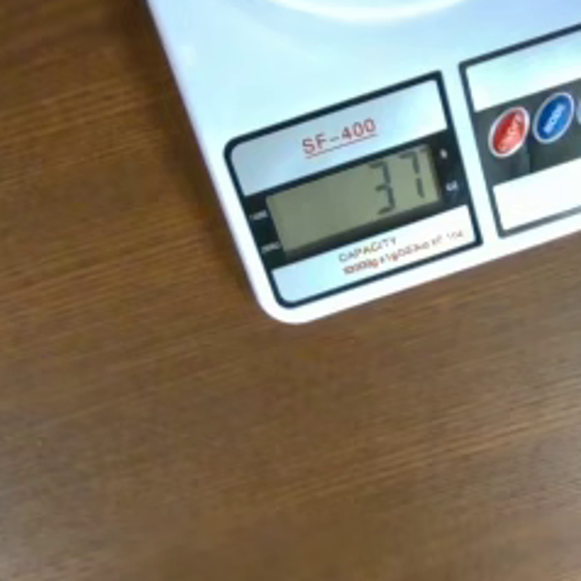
Q: To grasp the display near column 379, row 191, what opening width is needed?
A: 1.9 cm
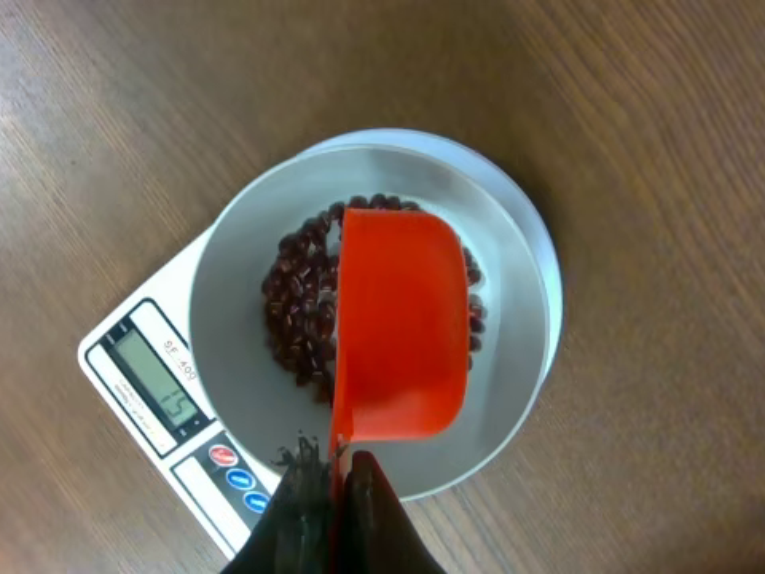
Q: To grasp the orange scoop near column 402, row 292, what opening width is needed?
A: 3.0 cm
